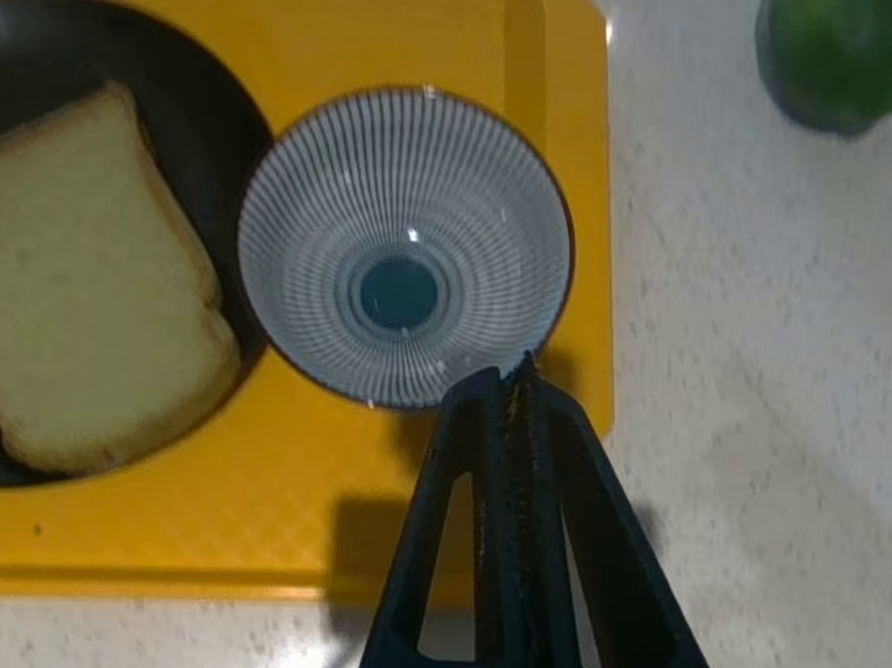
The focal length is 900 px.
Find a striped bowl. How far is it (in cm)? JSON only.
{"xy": [404, 244], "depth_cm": 35.6}
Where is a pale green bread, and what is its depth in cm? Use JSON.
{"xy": [54, 277], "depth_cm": 33.4}
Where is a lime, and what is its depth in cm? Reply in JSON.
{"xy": [851, 30], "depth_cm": 34.5}
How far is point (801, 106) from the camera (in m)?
0.376
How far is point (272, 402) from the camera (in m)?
0.356
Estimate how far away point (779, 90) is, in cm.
38.5
